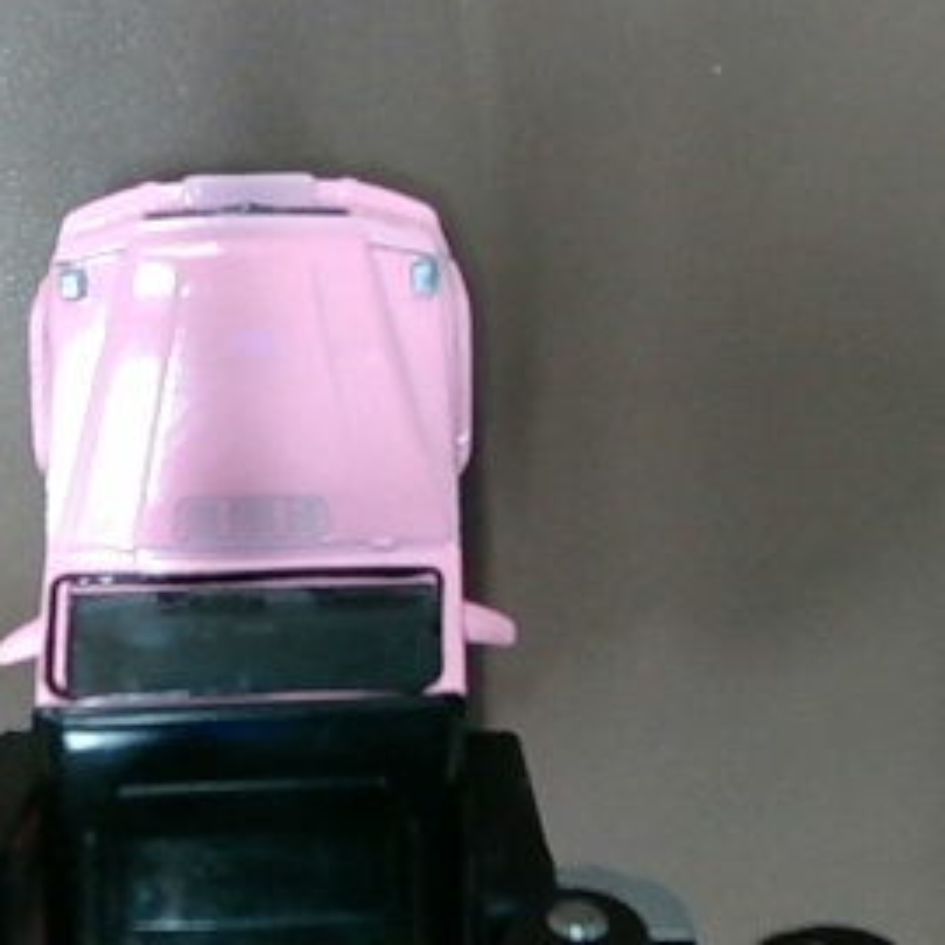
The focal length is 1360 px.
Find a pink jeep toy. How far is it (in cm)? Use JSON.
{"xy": [246, 334], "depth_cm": 14.9}
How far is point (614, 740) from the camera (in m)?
0.18
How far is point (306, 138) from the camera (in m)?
0.17
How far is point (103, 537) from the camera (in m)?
0.15
